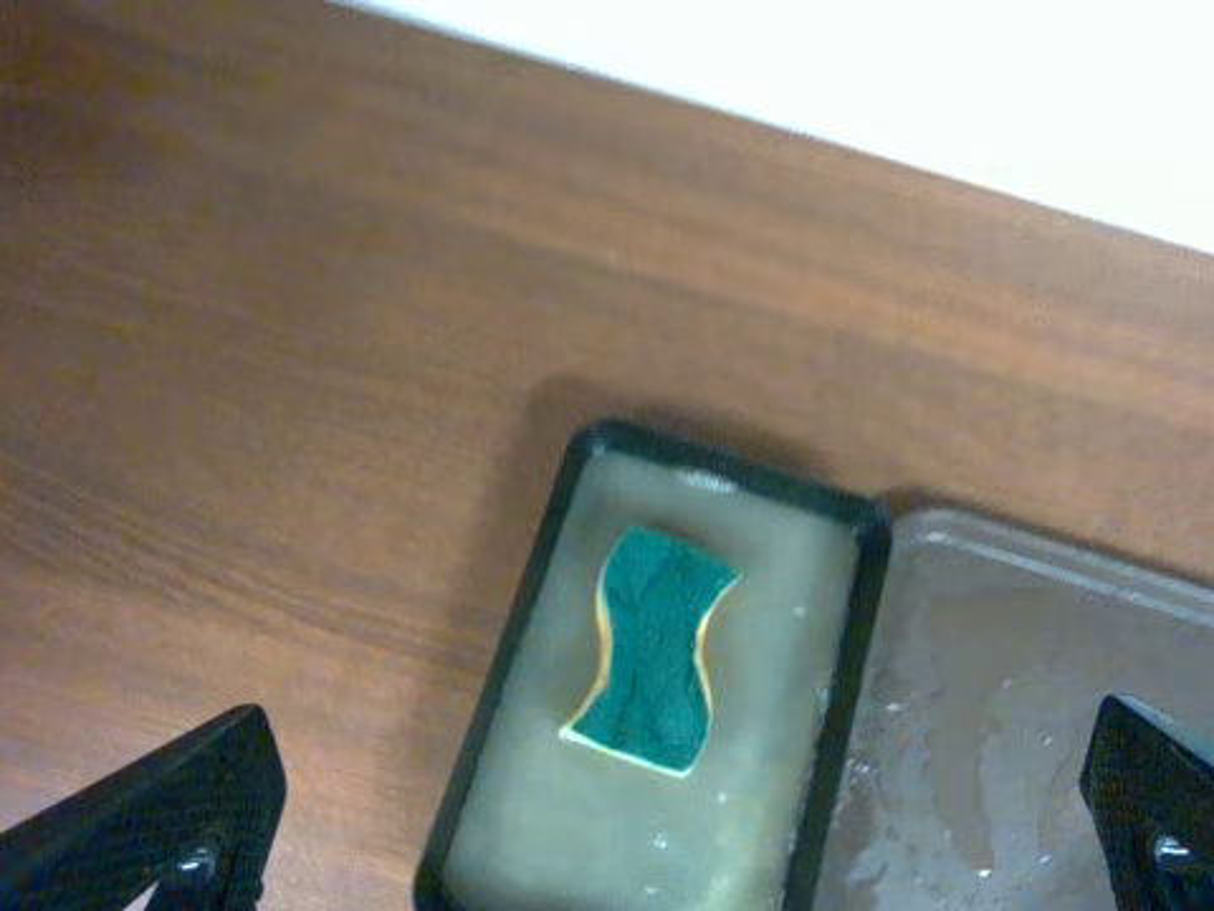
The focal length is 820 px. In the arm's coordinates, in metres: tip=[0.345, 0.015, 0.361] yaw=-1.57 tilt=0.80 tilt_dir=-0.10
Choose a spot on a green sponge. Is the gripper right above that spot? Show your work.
Green sponge: pixel (641, 719)
Going straight down, the gripper lands at: (610, 746)
Gap right in the picture ≈ 0.015 m
Gap up in the picture ≈ 0.013 m
Picture right, in the arm's axes = (cos(yaw), sin(yaw)) = (cos(-1.57), sin(-1.57)) = (0.001, -1.000)
Picture up, in the arm's axes = (-sin(yaw), cos(yaw)) = (1.000, 0.001)
Move = gap right × picture right + gap up × picture up = 0.015 × (0.001, -1.000) + 0.013 × (1.000, 0.001) = (0.013, -0.015) m
New position = tip + move = (0.345, 0.015) + (0.013, -0.015) = (0.358, 0.000) m
Distance to move = √(0.013² + (-0.015)²) = 0.01985 m
Lined up (within 0.02 m)? 0.01985 < 0.02, so yes
